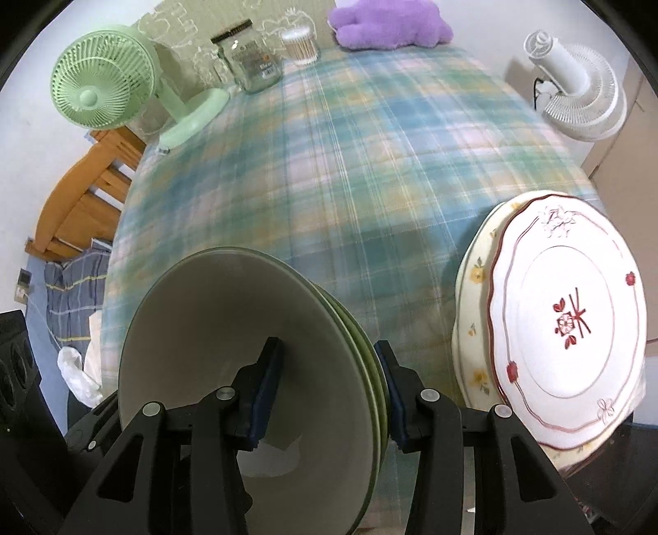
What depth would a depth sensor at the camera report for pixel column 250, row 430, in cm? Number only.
6.4
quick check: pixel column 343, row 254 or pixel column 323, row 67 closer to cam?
pixel column 343, row 254
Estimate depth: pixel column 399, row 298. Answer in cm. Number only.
18.4
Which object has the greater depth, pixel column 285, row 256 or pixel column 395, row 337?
pixel column 285, row 256
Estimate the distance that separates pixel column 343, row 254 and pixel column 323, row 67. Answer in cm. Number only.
36.9
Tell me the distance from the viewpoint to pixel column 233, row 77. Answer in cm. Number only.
30.7
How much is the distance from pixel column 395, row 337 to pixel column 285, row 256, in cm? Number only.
11.6
